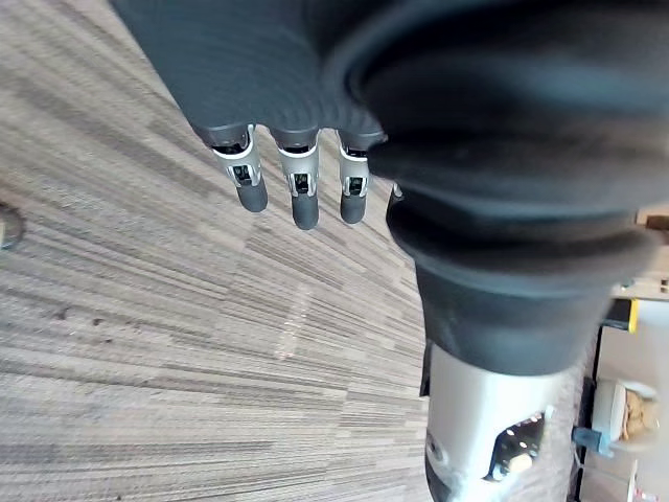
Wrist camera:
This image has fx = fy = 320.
- Which is nearer in depth, the spot at (181,39) or the spot at (300,404)? Reply in plain English.
- Going with the spot at (181,39).
- Is the spot at (60,442) nearer the camera than the spot at (338,474), or is it the reverse? Reply in plain English.
- Going with the spot at (60,442).
- Determine the additional camera distance of the spot at (201,411) over the spot at (255,50). Reply in plain English.
- Looks like 23.0 inches.
- Depth reading at the spot at (203,432)? Reply in plain English.
- The spot at (203,432) sits about 25.8 inches away.
